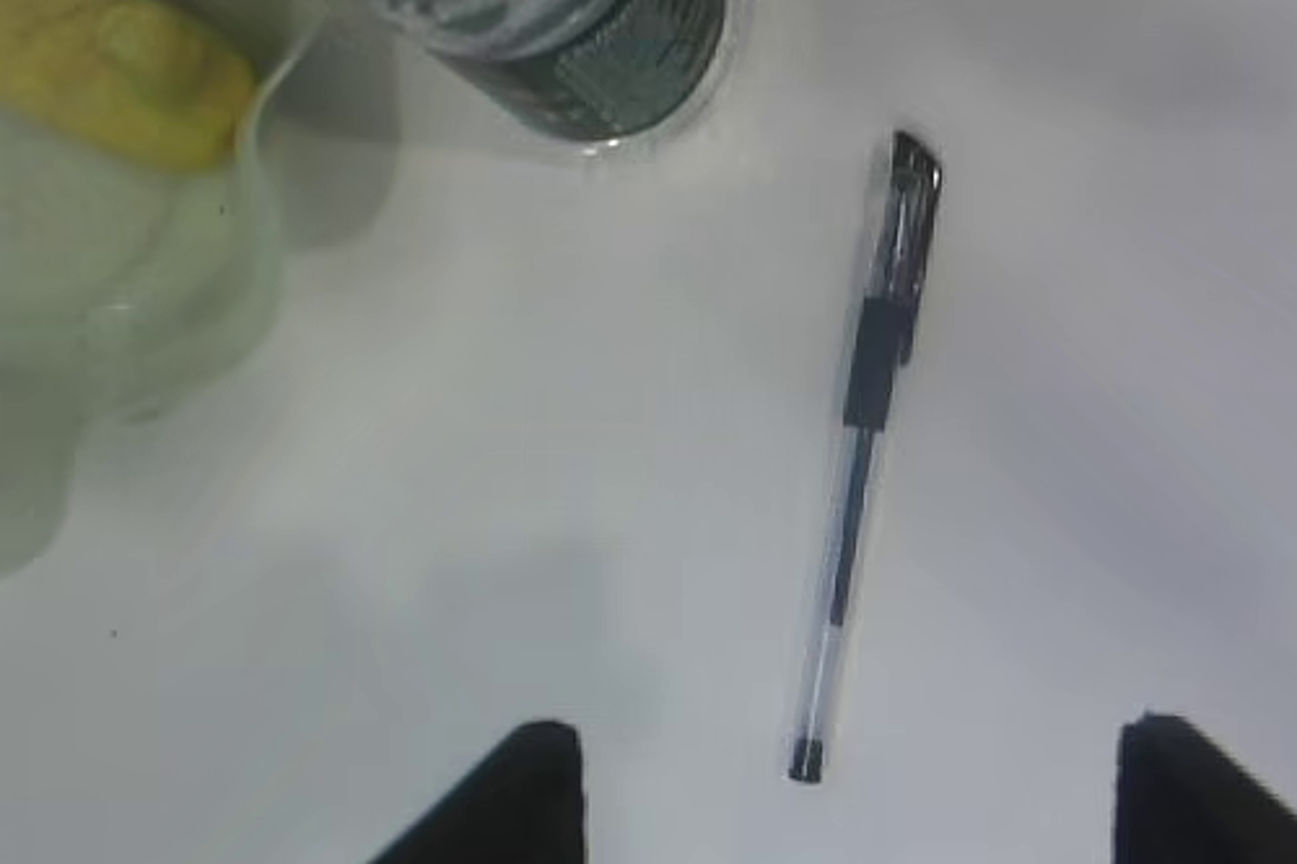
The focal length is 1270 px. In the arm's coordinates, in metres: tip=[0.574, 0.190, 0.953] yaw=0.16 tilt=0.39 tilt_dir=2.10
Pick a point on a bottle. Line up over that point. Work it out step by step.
Bottle: pixel (522, 1)
Going straight down, the gripper lands at: (950, 606)
Gap right in the picture ≈ -0.067 m
Gap up in the picture ≈ 0.109 m
Picture right, in the arm's axes = (cos(yaw), sin(yaw)) = (cos(0.16), sin(0.16)) = (0.987, 0.159)
Picture up, in the arm's axes = (-sin(yaw), cos(yaw)) = (-0.159, 0.987)
Move = gap right × picture right + gap up × picture up = -0.067 × (0.987, 0.159) + 0.109 × (-0.159, 0.987) = (-0.083, 0.097) m
New position = tip + move = (0.574, 0.190) + (-0.083, 0.097) = (0.491, 0.287) m
Distance to move = √((-0.083)² + 0.097²) = 0.128 m
Already lined up (within 0.02 m)? 0.128 ≥ 0.02, so no
